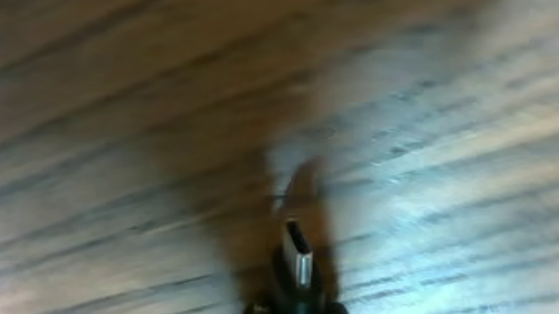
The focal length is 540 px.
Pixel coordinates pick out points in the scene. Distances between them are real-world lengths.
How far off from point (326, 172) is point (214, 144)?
0.68 inches

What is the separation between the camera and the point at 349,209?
0.279 ft

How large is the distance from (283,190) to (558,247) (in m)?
0.049

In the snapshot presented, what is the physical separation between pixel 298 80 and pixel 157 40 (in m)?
0.019

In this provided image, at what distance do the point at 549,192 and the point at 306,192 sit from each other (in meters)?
0.039

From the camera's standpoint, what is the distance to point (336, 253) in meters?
0.091

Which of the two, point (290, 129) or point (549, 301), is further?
point (549, 301)

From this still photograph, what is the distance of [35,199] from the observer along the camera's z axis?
8.4cm

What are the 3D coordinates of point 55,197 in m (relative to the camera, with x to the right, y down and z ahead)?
(-0.034, 0.006, 0.084)

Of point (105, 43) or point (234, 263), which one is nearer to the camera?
point (105, 43)

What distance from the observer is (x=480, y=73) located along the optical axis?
72 millimetres

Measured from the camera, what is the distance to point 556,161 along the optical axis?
0.263ft

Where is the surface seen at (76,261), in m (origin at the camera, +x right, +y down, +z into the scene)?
(-0.033, 0.017, 0.091)

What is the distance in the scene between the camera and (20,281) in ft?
0.307

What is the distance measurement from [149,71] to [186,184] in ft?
0.062

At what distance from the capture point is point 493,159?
0.262ft

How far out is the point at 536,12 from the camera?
67 mm

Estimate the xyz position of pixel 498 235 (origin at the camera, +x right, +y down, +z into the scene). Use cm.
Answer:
(3.7, 1.3, 8.8)

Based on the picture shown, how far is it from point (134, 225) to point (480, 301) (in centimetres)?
6.3

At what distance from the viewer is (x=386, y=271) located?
93mm

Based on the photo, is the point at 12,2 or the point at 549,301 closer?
the point at 12,2
